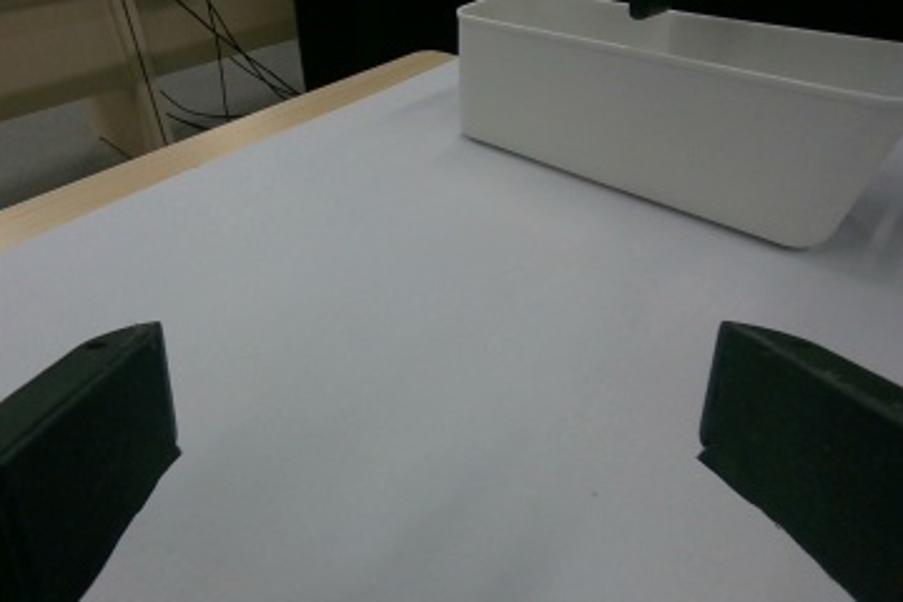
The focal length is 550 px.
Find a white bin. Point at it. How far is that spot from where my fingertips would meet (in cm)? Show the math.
Where the fingertips would meet: pixel (439, 337), depth ≈ 11.4 cm
White bin: pixel (738, 119), depth ≈ 30.3 cm
Forward = object depth - fingertip depth = 30.3 - 11.4 = 18.9 cm
Right of the fingertips ≈ 18.4 cm
Down from the fingertips ≈ -11.0 cm
Distance = √(forward² + right² + down²) = √(18.9² + 18.4² + (-11.0)²) = 28.6 cm
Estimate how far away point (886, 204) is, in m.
0.37
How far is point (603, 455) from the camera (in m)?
0.23
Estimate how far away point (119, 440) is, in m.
0.07
